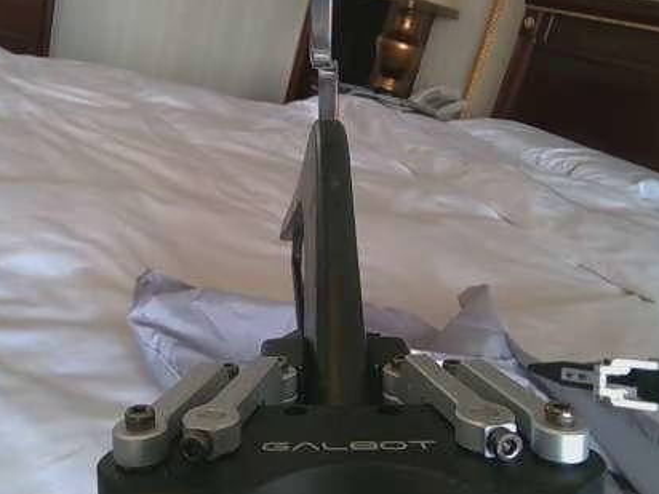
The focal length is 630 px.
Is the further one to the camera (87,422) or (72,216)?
(72,216)

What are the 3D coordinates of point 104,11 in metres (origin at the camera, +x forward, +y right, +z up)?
(3.338, -1.243, 1.301)

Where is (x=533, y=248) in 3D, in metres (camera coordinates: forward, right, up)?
(1.098, 0.347, -0.001)

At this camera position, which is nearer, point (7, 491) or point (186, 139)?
point (7, 491)

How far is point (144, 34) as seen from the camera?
3.505 m

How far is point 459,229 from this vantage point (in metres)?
1.077

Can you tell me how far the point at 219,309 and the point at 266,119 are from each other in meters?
1.205

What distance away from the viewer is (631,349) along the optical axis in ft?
2.646

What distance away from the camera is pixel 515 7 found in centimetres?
261.6

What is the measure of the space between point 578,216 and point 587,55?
4.333 feet

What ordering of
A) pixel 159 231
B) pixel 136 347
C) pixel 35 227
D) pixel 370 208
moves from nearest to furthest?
pixel 136 347, pixel 35 227, pixel 159 231, pixel 370 208

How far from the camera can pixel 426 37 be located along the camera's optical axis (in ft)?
9.882

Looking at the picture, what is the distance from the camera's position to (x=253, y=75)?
156.55 inches

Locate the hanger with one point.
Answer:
[327,232]

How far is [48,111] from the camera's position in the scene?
1.098 metres

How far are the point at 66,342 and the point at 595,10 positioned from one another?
2307mm

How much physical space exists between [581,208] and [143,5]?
2947 mm

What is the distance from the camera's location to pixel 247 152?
3.990 feet
